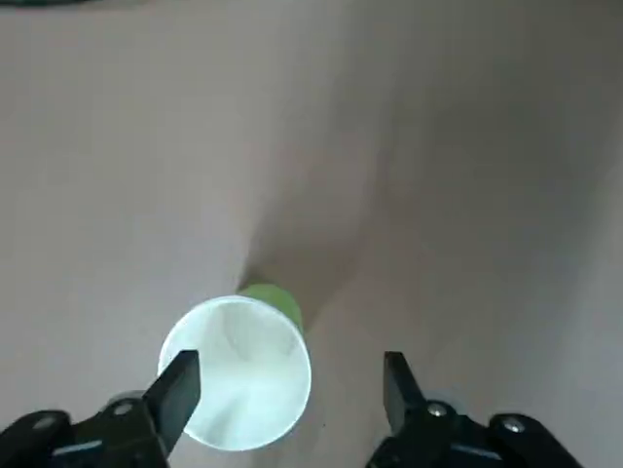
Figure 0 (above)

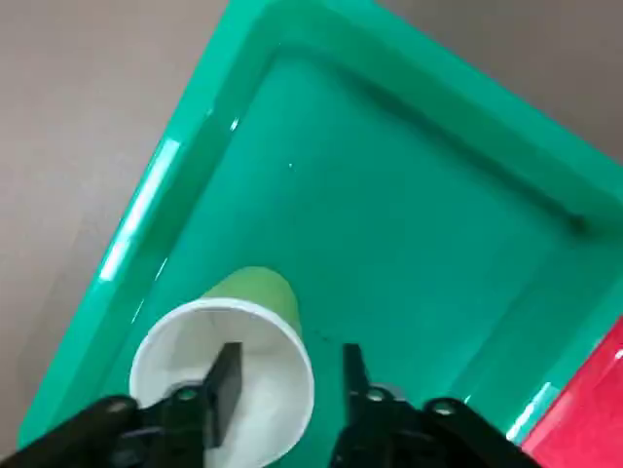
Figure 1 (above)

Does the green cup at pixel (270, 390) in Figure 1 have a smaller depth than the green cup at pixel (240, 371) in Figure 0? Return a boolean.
True
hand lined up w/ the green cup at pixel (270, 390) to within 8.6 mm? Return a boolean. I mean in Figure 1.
False
